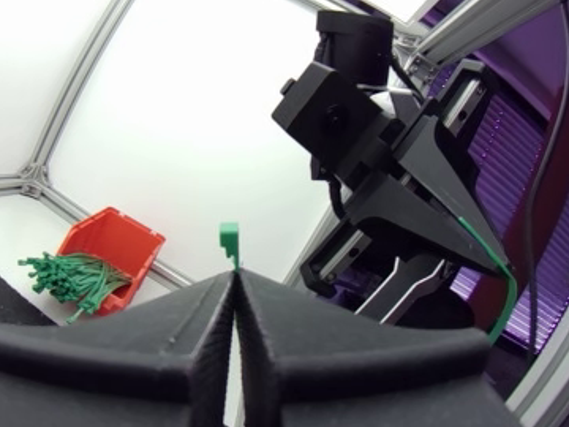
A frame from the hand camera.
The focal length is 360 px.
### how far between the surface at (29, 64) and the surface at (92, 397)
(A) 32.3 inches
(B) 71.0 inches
(A) 32.3 inches

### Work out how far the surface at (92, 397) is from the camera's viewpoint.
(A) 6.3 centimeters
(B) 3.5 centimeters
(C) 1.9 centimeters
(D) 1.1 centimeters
(B) 3.5 centimeters

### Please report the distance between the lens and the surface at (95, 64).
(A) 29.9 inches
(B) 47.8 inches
(A) 29.9 inches

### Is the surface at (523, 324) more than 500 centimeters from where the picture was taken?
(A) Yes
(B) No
(B) No

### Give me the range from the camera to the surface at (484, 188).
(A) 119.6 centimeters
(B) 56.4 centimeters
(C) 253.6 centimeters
(C) 253.6 centimeters

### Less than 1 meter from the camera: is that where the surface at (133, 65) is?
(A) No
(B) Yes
(B) Yes

